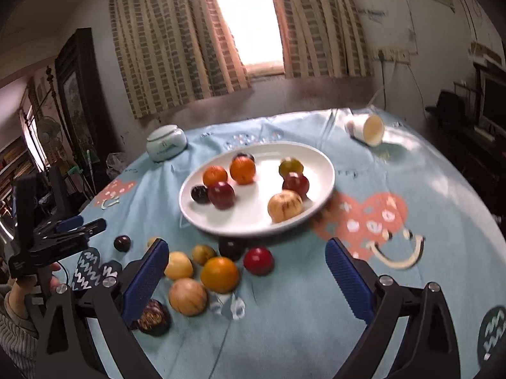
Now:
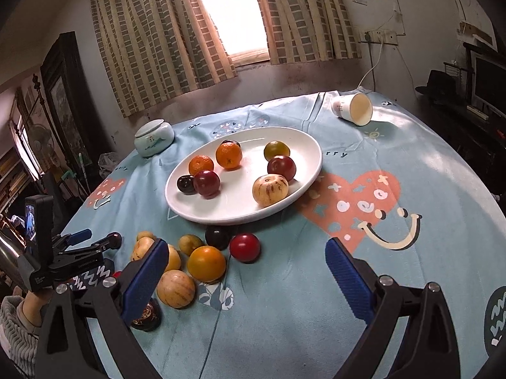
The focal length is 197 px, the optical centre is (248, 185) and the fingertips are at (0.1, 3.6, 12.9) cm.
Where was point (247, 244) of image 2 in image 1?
[260, 258]
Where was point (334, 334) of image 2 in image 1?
[340, 345]
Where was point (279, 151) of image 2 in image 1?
[294, 168]
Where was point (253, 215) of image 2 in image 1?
[267, 230]
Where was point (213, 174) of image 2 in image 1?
[228, 187]
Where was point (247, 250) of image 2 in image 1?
[260, 264]
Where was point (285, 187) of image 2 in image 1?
[299, 205]
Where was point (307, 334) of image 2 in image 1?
[314, 344]
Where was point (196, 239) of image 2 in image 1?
[210, 250]
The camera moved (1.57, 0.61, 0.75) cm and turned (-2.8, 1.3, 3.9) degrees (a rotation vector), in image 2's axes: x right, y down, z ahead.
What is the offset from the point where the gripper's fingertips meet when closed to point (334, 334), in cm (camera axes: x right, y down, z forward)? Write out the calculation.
Match in image 1: (340, 345)
Lens distortion: too large to triangulate
Depth by eye ≈ 11.4 cm
Right of the camera ≈ 7.0 cm
Down from the camera ≈ 12.2 cm
Offset = (right, down, depth) - fingertips = (7.0, 12.2, 11.4) - (0.1, 3.6, 12.9) = (6.9, 8.6, -1.5) cm
If I closed now, would that point be between the fingertips? no
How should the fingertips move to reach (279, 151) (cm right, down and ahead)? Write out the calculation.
Match in image 1: (294, 168)
Lens distortion: small
With the camera's turn undone = (294, 168) rotated by (2.8, -1.3, -3.9) degrees = (288, 155)
Parallax in x = 288 - 279 = 9 px, too small to triangulate
Depth by eye ≈ 30.1 cm
Right of the camera ≈ 4.9 cm
Down from the camera ≈ -5.2 cm
Offset = (right, down, depth) - fingertips = (4.9, -5.2, 30.1) - (0.1, 3.6, 12.9) = (4.8, -8.8, 17.2) cm
If I closed now, would that point be between the fingertips? no
